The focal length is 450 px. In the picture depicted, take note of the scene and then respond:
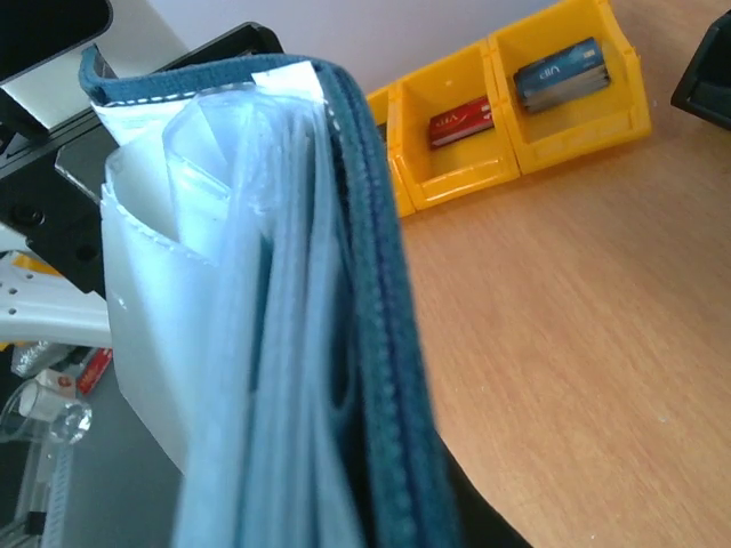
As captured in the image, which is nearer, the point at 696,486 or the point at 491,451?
the point at 696,486

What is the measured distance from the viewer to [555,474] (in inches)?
13.47

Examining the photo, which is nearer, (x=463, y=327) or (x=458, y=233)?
(x=463, y=327)

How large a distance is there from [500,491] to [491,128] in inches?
15.73

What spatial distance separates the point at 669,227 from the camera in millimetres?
385

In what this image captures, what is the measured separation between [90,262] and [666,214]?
437 mm

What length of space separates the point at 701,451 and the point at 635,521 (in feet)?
0.216

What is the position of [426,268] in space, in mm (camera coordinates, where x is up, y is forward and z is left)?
(2, 502, -72)

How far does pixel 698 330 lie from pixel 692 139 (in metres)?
0.189

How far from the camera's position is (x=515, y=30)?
19.79 inches

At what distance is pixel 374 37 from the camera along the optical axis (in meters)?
0.593

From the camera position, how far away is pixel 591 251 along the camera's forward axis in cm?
41.2

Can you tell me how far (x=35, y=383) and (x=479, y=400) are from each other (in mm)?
698

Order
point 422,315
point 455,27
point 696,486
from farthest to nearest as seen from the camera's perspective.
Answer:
point 455,27 > point 422,315 > point 696,486

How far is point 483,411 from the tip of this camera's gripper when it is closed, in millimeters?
329

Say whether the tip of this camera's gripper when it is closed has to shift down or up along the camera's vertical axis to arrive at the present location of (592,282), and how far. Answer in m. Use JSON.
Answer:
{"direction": "up", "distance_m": 0.023}

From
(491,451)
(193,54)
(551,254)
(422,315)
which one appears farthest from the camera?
(422,315)

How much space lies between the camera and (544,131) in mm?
504

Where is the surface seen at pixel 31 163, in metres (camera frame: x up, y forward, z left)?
(0.029, 0.119, 0.089)

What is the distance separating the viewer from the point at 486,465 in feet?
1.219

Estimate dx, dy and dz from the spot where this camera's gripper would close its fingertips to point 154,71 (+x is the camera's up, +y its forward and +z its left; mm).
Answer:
(95, 41, 64)

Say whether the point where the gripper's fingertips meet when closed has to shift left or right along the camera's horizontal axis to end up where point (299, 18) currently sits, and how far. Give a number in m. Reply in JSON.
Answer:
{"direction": "left", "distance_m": 0.078}

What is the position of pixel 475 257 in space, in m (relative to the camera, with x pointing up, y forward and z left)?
(0.014, 0.475, -0.120)

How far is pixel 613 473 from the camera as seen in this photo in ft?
1.061

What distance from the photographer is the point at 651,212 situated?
0.399 meters

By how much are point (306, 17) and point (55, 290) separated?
1.373 feet

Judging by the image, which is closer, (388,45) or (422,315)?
(422,315)
